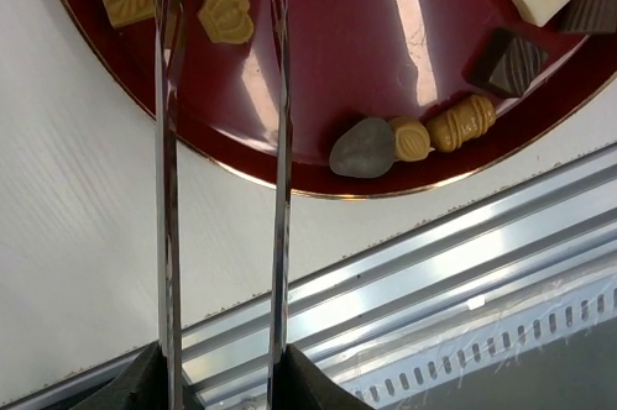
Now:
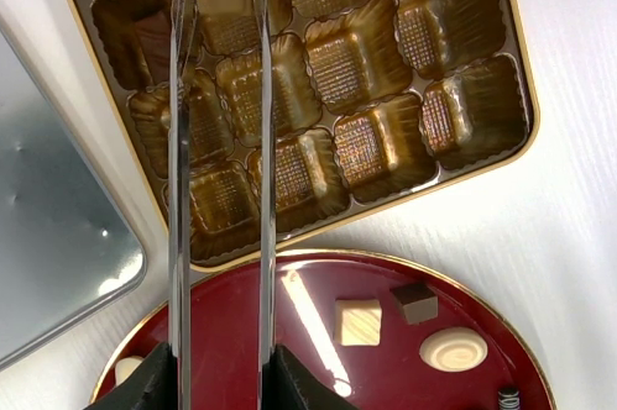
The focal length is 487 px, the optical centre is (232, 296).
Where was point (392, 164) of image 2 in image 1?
out of view
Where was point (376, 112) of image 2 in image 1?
out of view
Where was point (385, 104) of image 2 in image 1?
out of view
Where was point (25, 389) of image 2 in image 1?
out of view
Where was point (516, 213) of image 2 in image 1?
out of view
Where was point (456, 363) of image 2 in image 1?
out of view
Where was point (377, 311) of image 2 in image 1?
out of view
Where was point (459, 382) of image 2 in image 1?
out of view
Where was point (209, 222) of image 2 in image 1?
out of view
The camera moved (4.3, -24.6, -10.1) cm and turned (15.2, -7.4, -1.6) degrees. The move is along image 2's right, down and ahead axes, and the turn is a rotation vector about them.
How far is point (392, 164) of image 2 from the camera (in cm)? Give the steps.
Match in image 1: out of view, so can't triangulate
Estimated depth: about 26.7 cm
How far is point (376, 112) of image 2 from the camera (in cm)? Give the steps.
Match in image 1: out of view, so can't triangulate
Estimated depth: about 25.6 cm
